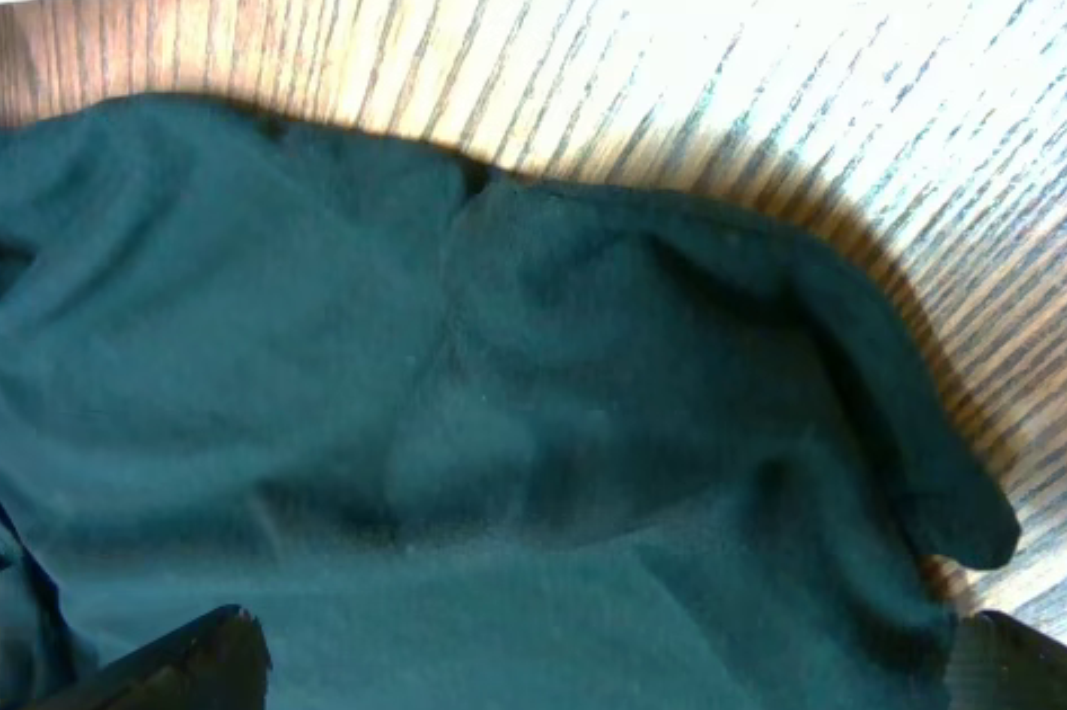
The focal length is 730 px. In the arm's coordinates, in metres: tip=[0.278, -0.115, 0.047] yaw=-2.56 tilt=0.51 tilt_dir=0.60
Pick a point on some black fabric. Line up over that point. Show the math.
Black fabric: pixel (441, 406)
Spot straight below the gripper: (740, 470)
Offset right in the image ≈ -0.071 m
Offset up in the image ≈ -0.005 m (measured in the arm's xy plane; from this camera angle, the point appears above the landing spot)
Image right, in the arm's axes = (cos(yaw), sin(yaw)) = (cos(-2.56), sin(-2.56)) = (-0.836, -0.549)
Image up, in the arm's axes = (-sin(yaw), cos(yaw)) = (0.549, -0.836)
Move = offset right × image right + offset up × image up = -0.071 × (-0.836, -0.549) + (-0.005) × (0.549, -0.836) = (0.057, 0.043) m
Goal = tip + move = (0.278, -0.115) + (0.057, 0.043) = (0.335, -0.072) m
Distance to move = √(0.057² + 0.043²) = 0.071 m
Lined up before moving (within 0.02 m)? 0.071 ≥ 0.02, so no
